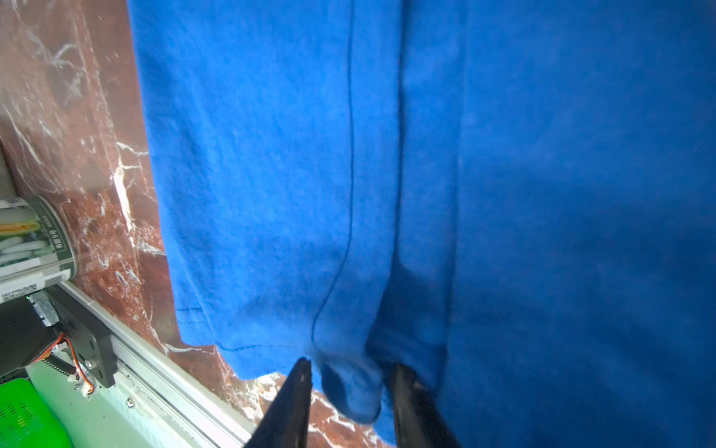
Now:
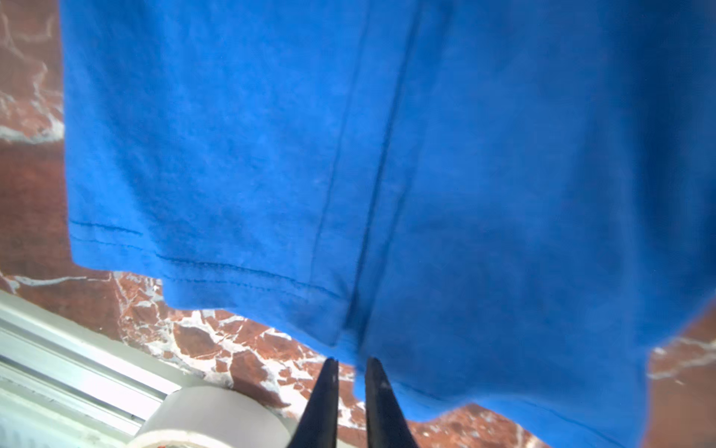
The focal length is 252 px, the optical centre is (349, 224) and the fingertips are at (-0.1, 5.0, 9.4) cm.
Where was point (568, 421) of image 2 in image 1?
out of view
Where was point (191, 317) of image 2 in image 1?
[270, 392]
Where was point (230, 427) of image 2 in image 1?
out of view
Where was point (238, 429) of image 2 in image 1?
out of view
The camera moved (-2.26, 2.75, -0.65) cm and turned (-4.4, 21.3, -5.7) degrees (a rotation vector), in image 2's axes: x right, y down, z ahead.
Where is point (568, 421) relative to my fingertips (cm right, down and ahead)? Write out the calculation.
In image 1: out of view, so can't triangulate
Depth by eye ≈ 9.6 cm
Right of the camera ≈ 8.3 cm
Down from the camera ≈ 7.0 cm
From the fingertips = (right, down, depth) − fingertips = (8.3, 7.0, 9.6) − (-0.1, 5.0, 9.4) = (8.4, 2.0, 0.2) cm
Between the fingers? no
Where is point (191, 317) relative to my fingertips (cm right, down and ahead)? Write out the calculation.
In image 1: (270, 392)
Lens distortion: small, but non-square pixels can throw off triangulation
Depth by eye ≈ 12.7 cm
Right of the camera ≈ -8.0 cm
Down from the camera ≈ 4.4 cm
From the fingertips = (right, down, depth) − fingertips = (-8.0, 4.4, 12.7) − (-0.1, 5.0, 9.4) = (-7.9, -0.6, 3.3) cm
Between the fingers? no
